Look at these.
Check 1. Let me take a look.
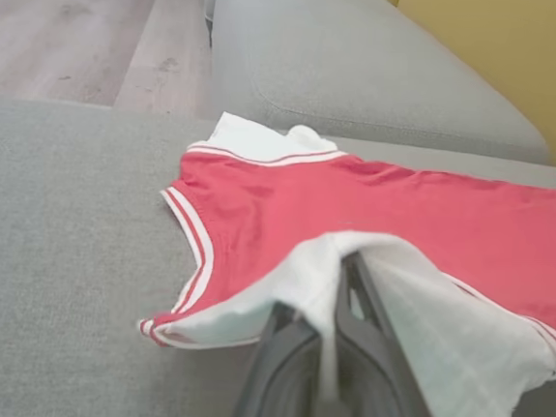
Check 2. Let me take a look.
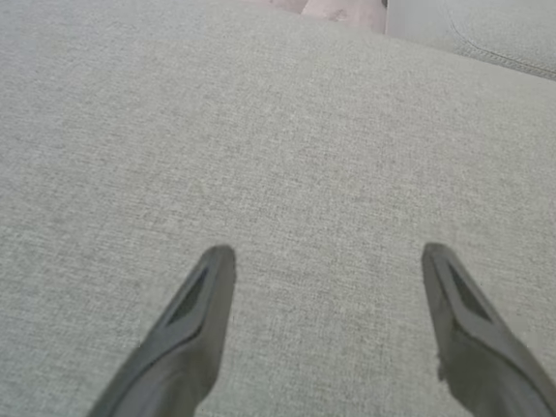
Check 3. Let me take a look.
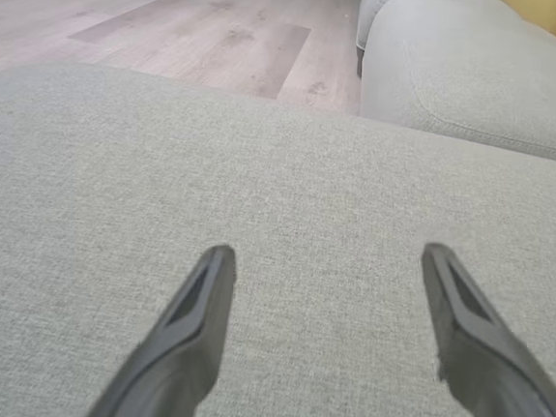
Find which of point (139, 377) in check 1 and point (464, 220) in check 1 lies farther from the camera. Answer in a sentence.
Point (464, 220) in check 1 lies farther out.
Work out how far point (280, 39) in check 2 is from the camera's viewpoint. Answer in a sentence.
Point (280, 39) in check 2 sits about 13.6 inches away.
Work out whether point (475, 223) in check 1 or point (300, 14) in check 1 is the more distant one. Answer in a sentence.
I'd go with point (300, 14) in check 1.
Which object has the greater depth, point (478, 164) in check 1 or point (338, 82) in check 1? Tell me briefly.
Point (338, 82) in check 1, by depth.
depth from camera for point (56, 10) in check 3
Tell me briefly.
Roughly 74.3 inches from the viewpoint.
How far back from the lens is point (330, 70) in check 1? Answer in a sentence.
The camera is 30.4 inches from point (330, 70) in check 1.
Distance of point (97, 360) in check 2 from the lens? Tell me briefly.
Somewhere near 6.0 inches.
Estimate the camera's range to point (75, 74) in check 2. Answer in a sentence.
That's 10.5 inches.
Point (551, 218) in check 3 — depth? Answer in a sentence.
Point (551, 218) in check 3 sits about 12.6 inches away.
